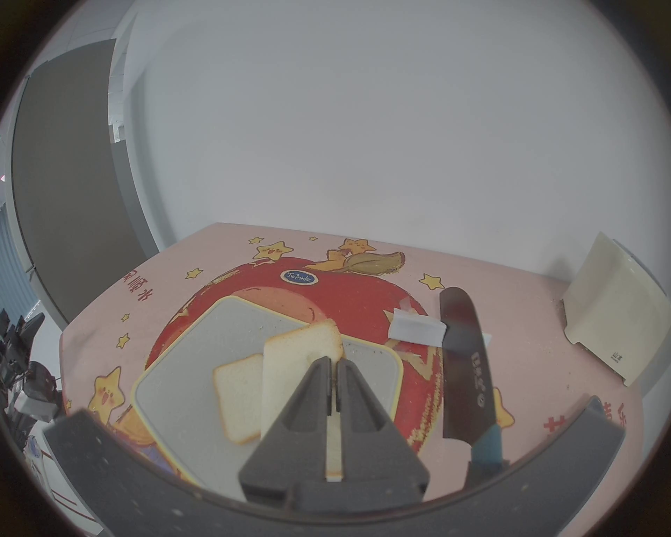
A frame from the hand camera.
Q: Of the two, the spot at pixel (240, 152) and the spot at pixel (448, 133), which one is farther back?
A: The spot at pixel (240, 152)
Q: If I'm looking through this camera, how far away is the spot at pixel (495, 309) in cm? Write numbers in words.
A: Twenty-seven centimetres
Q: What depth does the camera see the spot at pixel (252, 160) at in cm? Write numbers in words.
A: Fifty-two centimetres
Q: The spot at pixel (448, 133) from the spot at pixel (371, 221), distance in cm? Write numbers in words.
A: Twenty-nine centimetres
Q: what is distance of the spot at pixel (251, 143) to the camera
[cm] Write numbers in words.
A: Forty-nine centimetres
